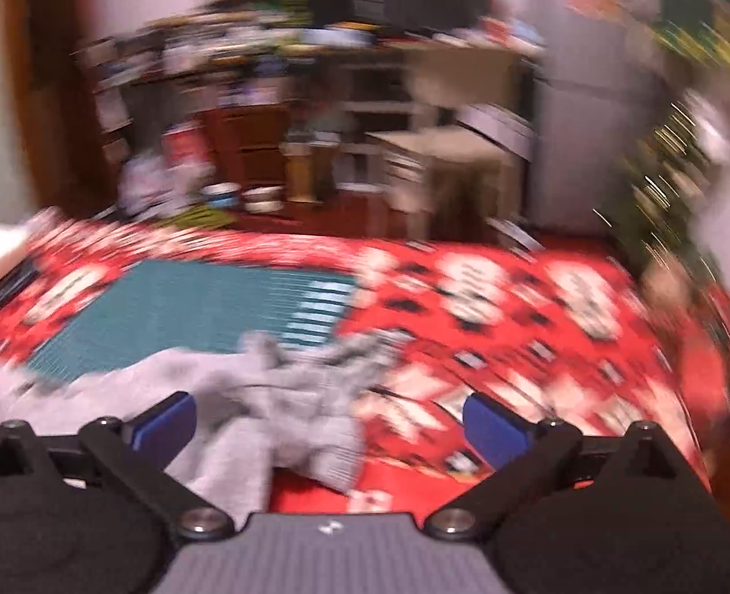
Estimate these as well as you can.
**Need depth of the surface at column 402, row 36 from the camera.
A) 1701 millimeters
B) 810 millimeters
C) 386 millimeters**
A

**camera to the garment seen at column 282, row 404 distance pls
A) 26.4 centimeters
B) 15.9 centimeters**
A

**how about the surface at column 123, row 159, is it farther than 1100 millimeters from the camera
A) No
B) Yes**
B

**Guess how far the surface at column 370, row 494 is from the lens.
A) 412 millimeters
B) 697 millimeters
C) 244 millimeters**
C

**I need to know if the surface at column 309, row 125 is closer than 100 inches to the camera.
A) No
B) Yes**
B

